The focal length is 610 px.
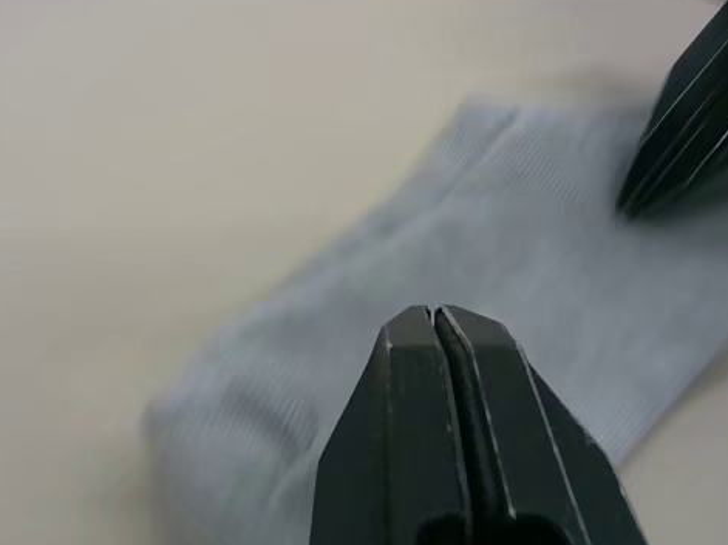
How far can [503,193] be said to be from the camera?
0.537ft

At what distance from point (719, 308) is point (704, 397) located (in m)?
0.027

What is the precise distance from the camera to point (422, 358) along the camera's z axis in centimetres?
7.2

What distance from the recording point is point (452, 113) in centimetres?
18.2

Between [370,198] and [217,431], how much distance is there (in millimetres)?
80

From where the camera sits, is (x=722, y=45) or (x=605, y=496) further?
(x=722, y=45)

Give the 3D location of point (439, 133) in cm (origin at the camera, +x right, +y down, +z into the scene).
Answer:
(2.2, -4.1, 17.8)

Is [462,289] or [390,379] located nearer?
[390,379]

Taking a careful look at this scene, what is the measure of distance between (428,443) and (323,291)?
0.077m

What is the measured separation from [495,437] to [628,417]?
8.2 cm

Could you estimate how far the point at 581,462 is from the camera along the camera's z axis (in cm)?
6.1

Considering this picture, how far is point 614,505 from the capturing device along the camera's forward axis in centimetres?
5.8

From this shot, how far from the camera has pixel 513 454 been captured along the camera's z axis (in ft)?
0.198

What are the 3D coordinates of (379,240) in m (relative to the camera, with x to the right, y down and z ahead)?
(0.004, -0.008, 0.152)

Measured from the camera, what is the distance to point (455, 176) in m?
0.167

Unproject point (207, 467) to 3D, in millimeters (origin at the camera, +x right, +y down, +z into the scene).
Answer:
(-25, 32, 98)

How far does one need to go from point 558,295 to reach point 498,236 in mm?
21

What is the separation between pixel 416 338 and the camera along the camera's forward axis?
77 mm

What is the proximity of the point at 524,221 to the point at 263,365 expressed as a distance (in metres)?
0.081

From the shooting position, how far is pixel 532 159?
16.9 cm

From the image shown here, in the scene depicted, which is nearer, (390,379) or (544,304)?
(390,379)
